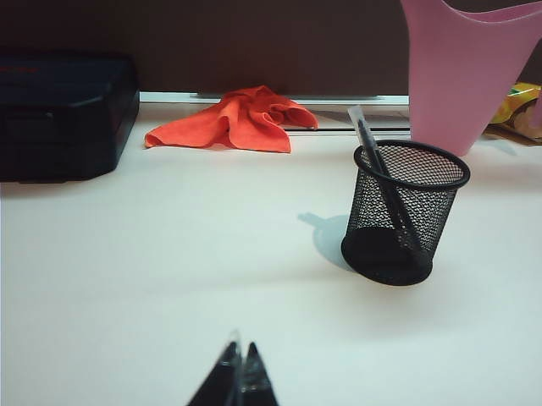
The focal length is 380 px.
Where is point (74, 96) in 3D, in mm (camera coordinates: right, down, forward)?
(-221, -116, 418)

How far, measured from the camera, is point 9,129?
0.40m

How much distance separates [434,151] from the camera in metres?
0.34

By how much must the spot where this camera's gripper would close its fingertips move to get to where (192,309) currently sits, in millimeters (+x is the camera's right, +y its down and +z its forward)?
(-56, 42, 197)

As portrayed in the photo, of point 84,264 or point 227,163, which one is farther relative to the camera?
point 227,163

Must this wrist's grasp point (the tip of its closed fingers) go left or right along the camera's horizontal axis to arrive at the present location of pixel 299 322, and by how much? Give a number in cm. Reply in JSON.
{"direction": "right", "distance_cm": 2.5}

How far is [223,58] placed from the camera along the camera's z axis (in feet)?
2.16

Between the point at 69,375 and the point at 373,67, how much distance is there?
2.178 feet

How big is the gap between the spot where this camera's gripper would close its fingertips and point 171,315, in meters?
0.21

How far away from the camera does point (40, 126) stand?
40.0 cm

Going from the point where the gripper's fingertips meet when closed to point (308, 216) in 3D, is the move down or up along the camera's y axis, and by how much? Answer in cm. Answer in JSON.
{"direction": "up", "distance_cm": 2.4}

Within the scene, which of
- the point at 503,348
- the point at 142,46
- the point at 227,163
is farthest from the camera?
the point at 142,46

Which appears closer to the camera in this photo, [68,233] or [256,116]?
[68,233]

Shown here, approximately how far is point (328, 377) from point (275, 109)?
0.47 meters

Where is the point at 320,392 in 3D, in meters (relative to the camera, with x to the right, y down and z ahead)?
(0.026, 0.118, 0.242)

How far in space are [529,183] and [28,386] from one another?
0.58 m

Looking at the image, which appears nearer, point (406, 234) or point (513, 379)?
point (513, 379)

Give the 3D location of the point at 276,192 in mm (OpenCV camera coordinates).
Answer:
(-2, -14, 450)

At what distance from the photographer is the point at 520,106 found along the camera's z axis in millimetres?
646

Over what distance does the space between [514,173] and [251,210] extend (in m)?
0.38

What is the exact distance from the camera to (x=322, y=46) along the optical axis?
26.42 inches

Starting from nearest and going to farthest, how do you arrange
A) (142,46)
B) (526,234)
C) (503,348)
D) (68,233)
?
1. (503,348)
2. (68,233)
3. (526,234)
4. (142,46)

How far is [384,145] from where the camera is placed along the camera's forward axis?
13.56 inches

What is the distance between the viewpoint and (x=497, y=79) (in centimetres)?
49.9

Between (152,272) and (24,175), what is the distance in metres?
0.23

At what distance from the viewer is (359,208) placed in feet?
1.07

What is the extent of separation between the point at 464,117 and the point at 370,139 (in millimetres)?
292
